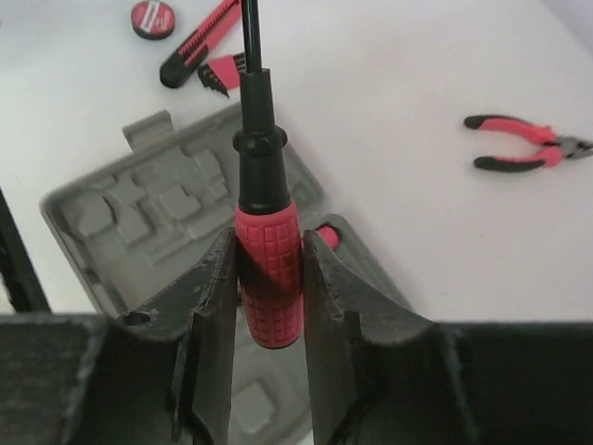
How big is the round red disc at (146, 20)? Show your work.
Actual span ≈ 4.1 cm
Edge pixels: (131, 20), (174, 20)
Apparent span = 174 − 131 = 43 px
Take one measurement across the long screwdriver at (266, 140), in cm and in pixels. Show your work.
Actual span ≈ 1.6 cm
Edge pixels: (233, 142), (286, 139)
Apparent span = √((286 − 233)² + (142 − 139)²) = 53 px
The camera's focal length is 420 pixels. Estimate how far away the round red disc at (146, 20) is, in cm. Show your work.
Depth = focal length × actual span ÷ apparent span = 420 × 4.1 ÷ 43 = 40.0 cm
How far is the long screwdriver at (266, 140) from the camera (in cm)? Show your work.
Depth = focal length × actual span ÷ apparent span = 420 × 1.6 ÷ 53 = 12.7 cm
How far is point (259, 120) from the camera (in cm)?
11.5
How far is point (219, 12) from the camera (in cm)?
43.4
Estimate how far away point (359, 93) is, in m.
0.446
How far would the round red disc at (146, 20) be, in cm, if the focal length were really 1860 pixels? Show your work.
Depth = focal length × actual span ÷ apparent span = 1860 × 4.1 ÷ 43 = 177.3 cm
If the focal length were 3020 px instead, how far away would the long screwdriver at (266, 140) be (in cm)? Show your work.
Depth = focal length × actual span ÷ apparent span = 3020 × 1.6 ÷ 53 = 91.2 cm
